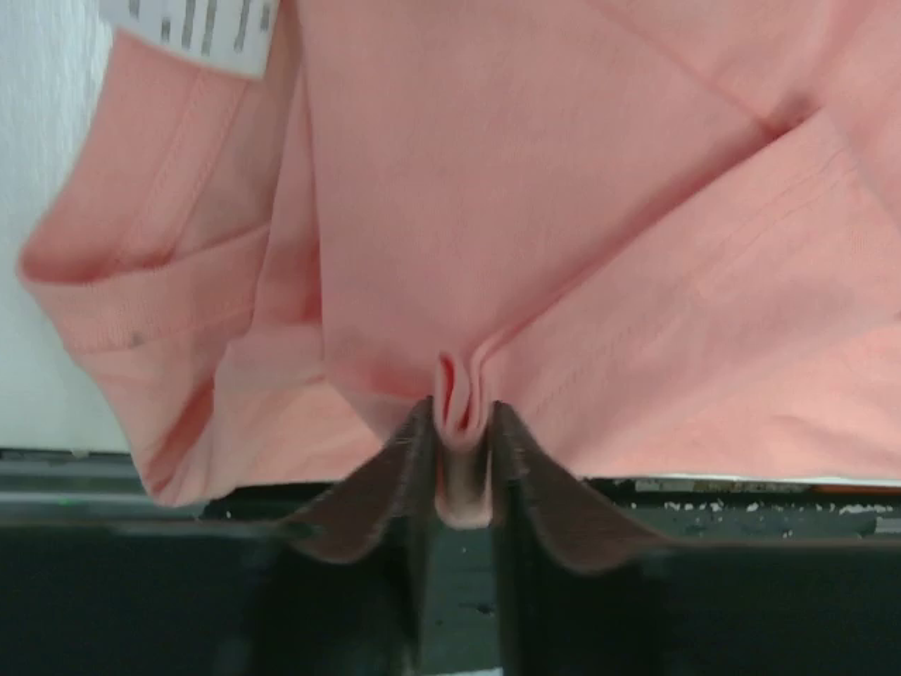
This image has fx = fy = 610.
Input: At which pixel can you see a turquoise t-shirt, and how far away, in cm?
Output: I can't find the turquoise t-shirt in this picture.
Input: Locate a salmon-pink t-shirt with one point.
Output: x=593, y=183
